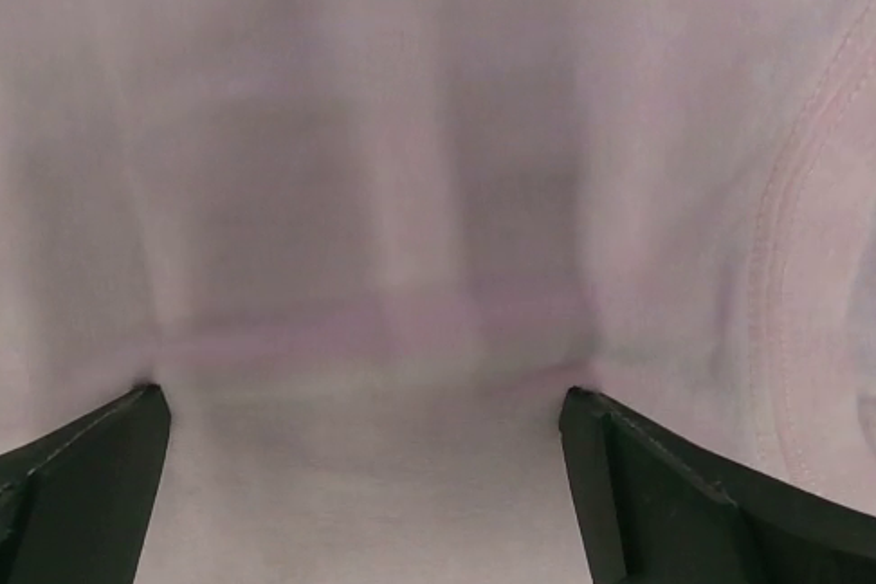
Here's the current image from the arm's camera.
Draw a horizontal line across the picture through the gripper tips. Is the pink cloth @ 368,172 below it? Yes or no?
No.
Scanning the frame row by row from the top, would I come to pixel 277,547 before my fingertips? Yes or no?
No.
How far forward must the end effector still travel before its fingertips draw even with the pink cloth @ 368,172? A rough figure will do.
About 3 centimeters.
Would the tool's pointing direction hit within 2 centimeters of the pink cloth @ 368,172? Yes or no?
no
